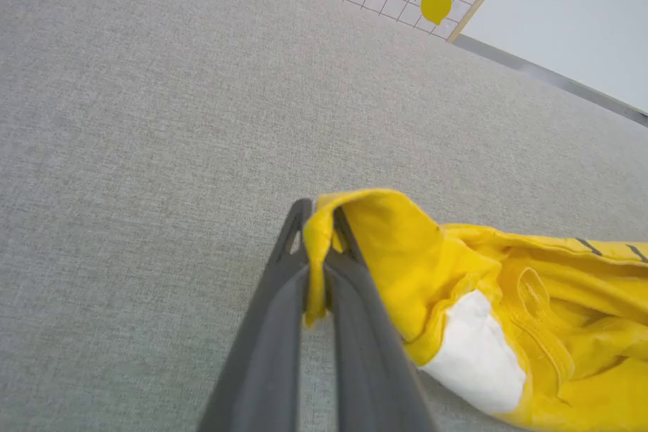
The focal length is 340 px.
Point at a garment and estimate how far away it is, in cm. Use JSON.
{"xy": [559, 326], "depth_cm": 21.0}
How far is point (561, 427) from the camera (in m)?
0.177
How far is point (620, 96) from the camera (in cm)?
120.8
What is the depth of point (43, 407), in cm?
12.9
